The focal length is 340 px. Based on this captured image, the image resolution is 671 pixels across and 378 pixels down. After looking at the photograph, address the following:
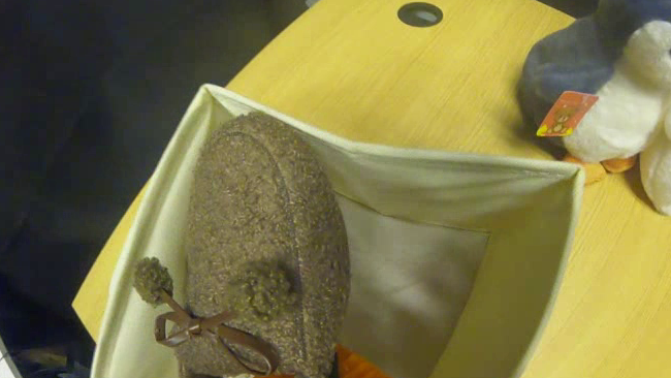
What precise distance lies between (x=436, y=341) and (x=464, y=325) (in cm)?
3.9

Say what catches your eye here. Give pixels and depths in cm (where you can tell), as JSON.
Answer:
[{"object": "brown fuzzy shoe", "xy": [265, 234], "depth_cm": 11.8}, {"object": "yellow wooden table", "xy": [609, 327]}, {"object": "open cream fabric storage box", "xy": [436, 167], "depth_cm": 14.3}]

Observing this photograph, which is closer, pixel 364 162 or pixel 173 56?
pixel 364 162

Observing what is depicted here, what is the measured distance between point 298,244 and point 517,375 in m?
0.109

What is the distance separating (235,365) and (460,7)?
48.4 centimetres

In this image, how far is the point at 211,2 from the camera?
57.5 cm

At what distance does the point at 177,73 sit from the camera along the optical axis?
2.149 feet

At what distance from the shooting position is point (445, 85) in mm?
331

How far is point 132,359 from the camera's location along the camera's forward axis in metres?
0.164

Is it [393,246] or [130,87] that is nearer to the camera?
[393,246]

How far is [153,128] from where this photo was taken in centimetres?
71.0

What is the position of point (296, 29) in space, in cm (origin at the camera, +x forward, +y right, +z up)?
(40.6, -4.9, 24.7)

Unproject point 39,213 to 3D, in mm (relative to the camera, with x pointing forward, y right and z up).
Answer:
(587, -714, -46)

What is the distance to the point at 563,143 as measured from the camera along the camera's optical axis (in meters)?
0.240

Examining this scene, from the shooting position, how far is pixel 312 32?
39.8 centimetres

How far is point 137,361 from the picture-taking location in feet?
0.551

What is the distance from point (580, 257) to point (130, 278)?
0.348 metres

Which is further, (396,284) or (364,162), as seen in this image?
(396,284)
